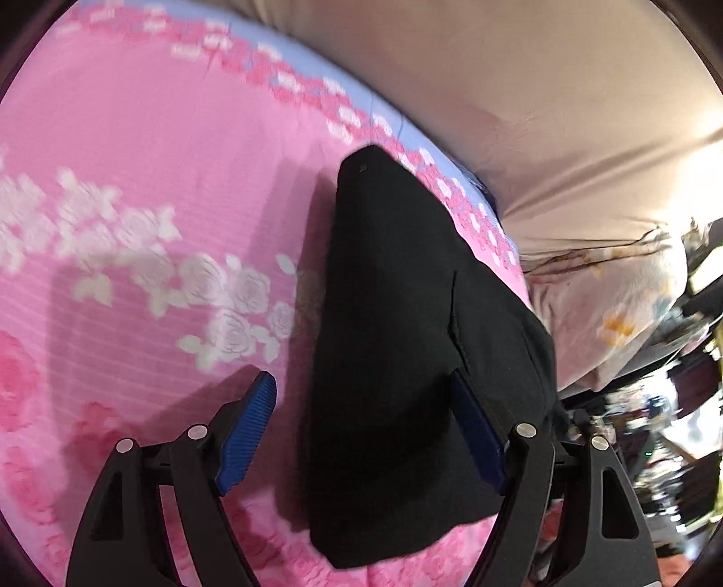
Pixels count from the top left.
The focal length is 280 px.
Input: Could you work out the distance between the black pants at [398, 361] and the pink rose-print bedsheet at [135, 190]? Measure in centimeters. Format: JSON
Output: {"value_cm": 15.9}
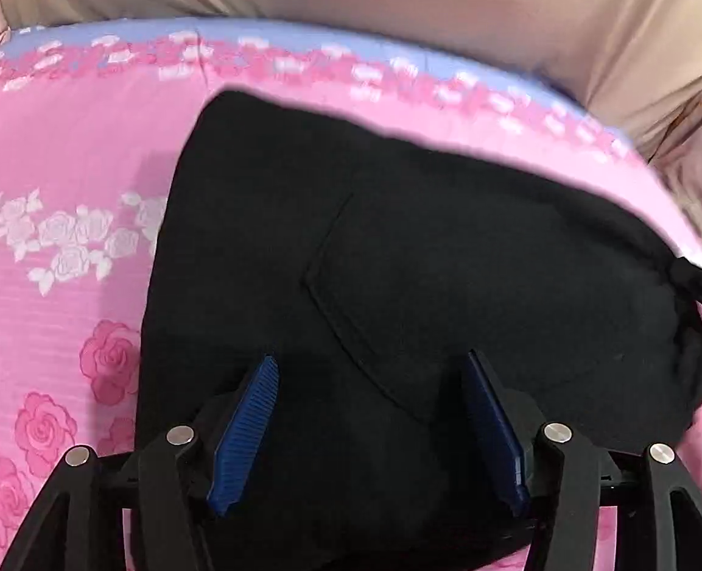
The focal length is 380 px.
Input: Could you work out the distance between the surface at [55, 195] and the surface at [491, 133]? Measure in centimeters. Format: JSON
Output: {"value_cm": 40.3}
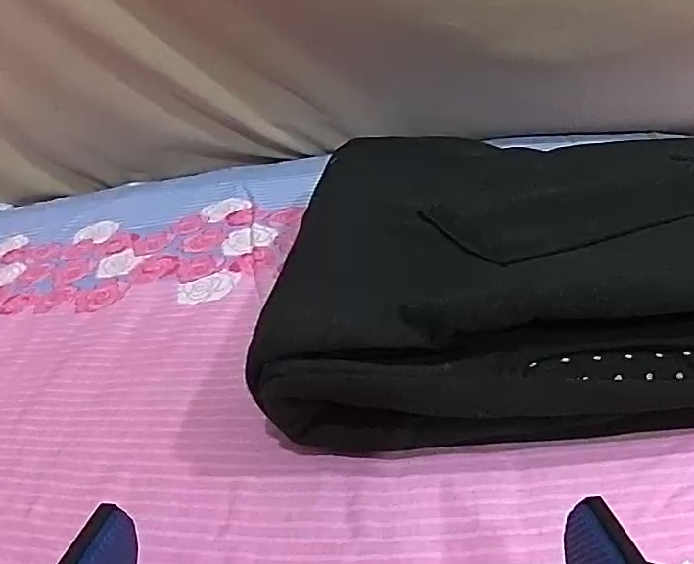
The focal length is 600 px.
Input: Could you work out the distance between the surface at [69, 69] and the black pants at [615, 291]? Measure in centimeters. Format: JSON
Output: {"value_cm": 44.4}
